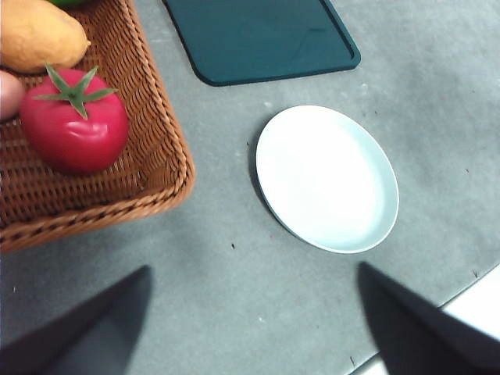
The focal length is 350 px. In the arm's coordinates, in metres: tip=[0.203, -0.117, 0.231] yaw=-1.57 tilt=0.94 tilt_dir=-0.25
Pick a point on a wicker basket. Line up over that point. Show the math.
Wicker basket: at (45, 205)
Spot straight below the gripper: (177, 348)
Offset right in the image ≈ -0.123 m
Offset up in the image ≈ 0.103 m
Image right, in the arm's axes = (cos(yaw), sin(yaw)) = (cos(-1.57), sin(-1.57)) = (0.001, -1.000)
Image up, in the arm's axes = (-sin(yaw), cos(yaw)) = (1.000, 0.001)
Move = offset right · image right + offset up · image up = -0.123 · (0.001, -1.000) + 0.103 · (1.000, 0.001) = (0.103, 0.123) m
Target = tip + move = (0.203, -0.117) + (0.103, 0.123) = (0.306, 0.006) m
Length of the move = √(0.103² + 0.123²) = 0.160 m
Lined up before moving (within 0.02 m)? 0.160 ≥ 0.02, so no
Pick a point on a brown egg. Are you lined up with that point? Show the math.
Brown egg: at (11, 86)
Spot straight below the gripper: (177, 348)
Offset right in the image ≈ -0.163 m
Offset up in the image ≈ 0.183 m
Image right, in the arm's axes = (cos(yaw), sin(yaw)) = (cos(-1.57), sin(-1.57)) = (0.001, -1.000)
Image up, in the arm's axes = (-sin(yaw), cos(yaw)) = (1.000, 0.001)
Move = offset right · image right + offset up · image up = -0.163 · (0.001, -1.000) + 0.183 · (1.000, 0.001) = (0.183, 0.163) m
Target = tip + move = (0.203, -0.117) + (0.183, 0.163) = (0.386, 0.046) m
Length of the move = √(0.183² + 0.163²) = 0.245 m
Lined up (within 0.02 m)? 0.245 ≥ 0.02, so no
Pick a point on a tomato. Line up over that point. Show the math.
Tomato: at (73, 116)
Spot straight below the gripper: (177, 348)
Offset right in the image ≈ -0.103 m
Offset up in the image ≈ 0.141 m
Image right, in the arm's axes = (cos(yaw), sin(yaw)) = (cos(-1.57), sin(-1.57)) = (0.001, -1.000)
Image up, in the arm's axes = (-sin(yaw), cos(yaw)) = (1.000, 0.001)
Move = offset right · image right + offset up · image up = -0.103 · (0.001, -1.000) + 0.141 · (1.000, 0.001) = (0.141, 0.103) m
Target = tip + move = (0.203, -0.117) + (0.141, 0.103) = (0.344, -0.014) m
Length of the move = √(0.141² + 0.103²) = 0.175 m
Lined up before moving (within 0.02 m)? 0.175 ≥ 0.02, so no
